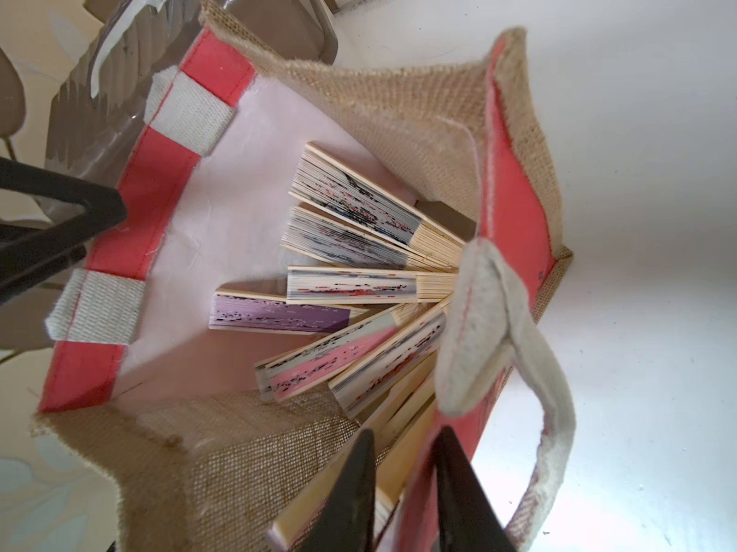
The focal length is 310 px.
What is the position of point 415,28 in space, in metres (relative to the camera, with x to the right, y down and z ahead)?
(0.066, -0.316, 0.416)

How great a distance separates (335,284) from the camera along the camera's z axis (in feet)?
0.802

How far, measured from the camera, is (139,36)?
30.2 centimetres

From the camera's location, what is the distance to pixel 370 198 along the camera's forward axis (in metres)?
0.218

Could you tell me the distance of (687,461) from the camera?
200 mm

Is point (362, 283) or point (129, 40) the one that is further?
point (129, 40)

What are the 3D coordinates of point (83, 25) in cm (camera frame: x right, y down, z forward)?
(-42.3, -35.0, 50.5)

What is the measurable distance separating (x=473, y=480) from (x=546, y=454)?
46 mm

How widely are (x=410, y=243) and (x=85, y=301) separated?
0.693 ft

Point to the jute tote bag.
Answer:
[384, 95]

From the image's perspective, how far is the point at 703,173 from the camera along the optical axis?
0.222 metres

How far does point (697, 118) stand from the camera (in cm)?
23.0

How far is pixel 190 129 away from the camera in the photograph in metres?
0.208

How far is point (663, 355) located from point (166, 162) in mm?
378

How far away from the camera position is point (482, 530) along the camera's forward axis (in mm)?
60

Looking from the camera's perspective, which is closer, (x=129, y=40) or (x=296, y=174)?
(x=296, y=174)

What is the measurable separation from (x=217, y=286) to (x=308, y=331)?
74 millimetres
